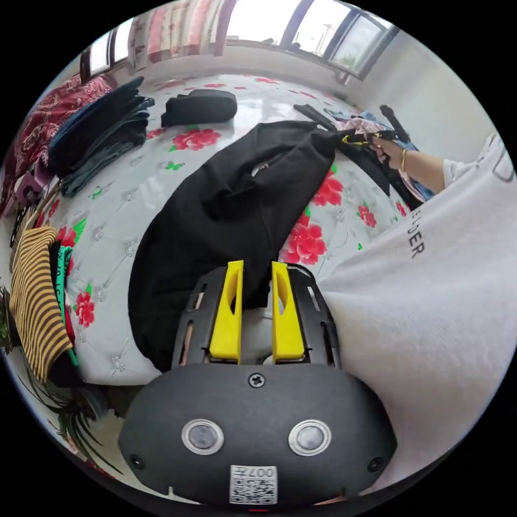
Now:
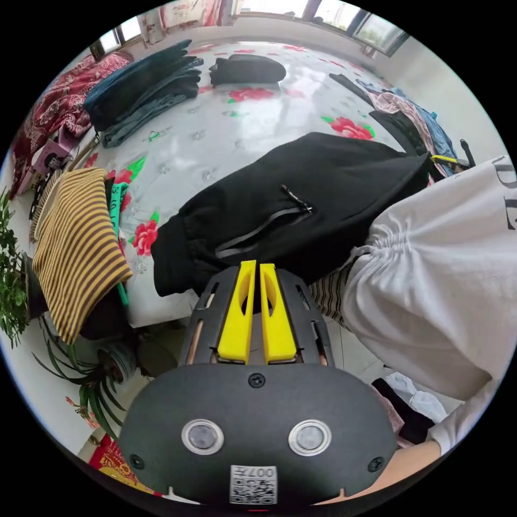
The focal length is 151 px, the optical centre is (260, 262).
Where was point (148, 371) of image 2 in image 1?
[120, 414]
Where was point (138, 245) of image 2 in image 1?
[79, 314]
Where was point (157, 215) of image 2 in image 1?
[90, 287]
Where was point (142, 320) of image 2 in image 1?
[92, 380]
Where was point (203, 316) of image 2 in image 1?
on the gripper
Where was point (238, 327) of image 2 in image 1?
moved
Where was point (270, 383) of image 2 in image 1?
on the gripper
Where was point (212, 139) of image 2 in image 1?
[140, 201]
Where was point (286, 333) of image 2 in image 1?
moved
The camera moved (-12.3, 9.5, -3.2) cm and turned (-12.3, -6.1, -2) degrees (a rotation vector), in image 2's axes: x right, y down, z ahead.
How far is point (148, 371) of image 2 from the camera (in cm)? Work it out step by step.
In image 1: (120, 414)
Lens distortion: too large to triangulate
Depth by eye ≈ 59.8 cm
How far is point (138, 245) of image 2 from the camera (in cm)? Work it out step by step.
In image 1: (79, 314)
Lens distortion: too large to triangulate
Depth by eye ≈ 25.9 cm
